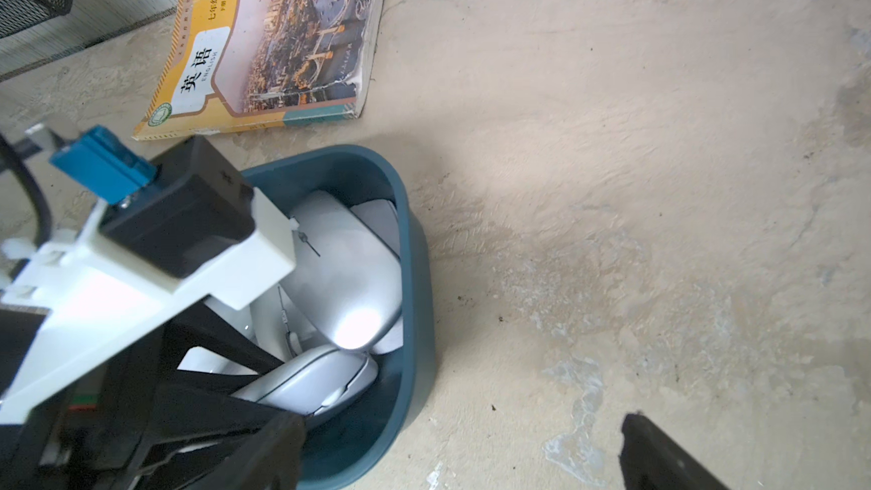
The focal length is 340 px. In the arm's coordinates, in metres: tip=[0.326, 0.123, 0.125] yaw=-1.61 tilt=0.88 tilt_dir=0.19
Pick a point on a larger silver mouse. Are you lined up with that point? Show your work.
Larger silver mouse: pixel (344, 283)
Going straight down, the gripper lands at: (513, 415)
Error right in the image ≈ -0.092 m
Error up in the image ≈ 0.066 m
Image right, in the arm's axes = (cos(yaw), sin(yaw)) = (cos(-1.61), sin(-1.61)) = (-0.039, -0.999)
Image up, in the arm's axes = (-sin(yaw), cos(yaw)) = (0.999, -0.039)
Move = error right · image right + error up · image up = -0.092 · (-0.039, -0.999) + 0.066 · (0.999, -0.039) = (0.070, 0.089) m
Goal = tip + move = (0.326, 0.123) + (0.070, 0.089) = (0.396, 0.212) m
Distance to move = √(0.070² + 0.089²) = 0.113 m
Lined up (within 0.02 m)? 0.113 ≥ 0.02, so no
